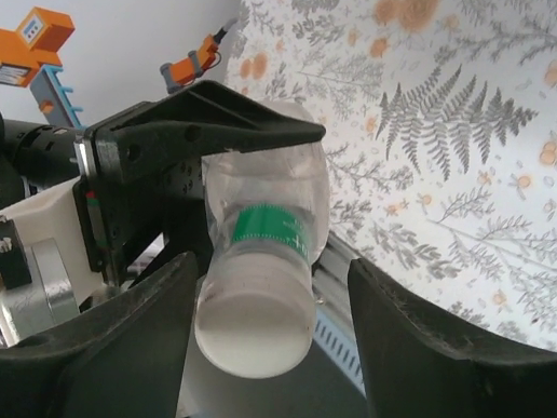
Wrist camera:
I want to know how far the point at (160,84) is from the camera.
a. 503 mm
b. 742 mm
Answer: b. 742 mm
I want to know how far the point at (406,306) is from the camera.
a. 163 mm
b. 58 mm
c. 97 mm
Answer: c. 97 mm
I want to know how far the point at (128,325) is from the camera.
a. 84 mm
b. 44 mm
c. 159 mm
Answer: a. 84 mm
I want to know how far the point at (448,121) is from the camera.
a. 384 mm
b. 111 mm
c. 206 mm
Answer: a. 384 mm
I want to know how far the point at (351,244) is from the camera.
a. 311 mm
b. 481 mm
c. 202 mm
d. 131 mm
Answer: b. 481 mm
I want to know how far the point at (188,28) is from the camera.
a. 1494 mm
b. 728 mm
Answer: b. 728 mm
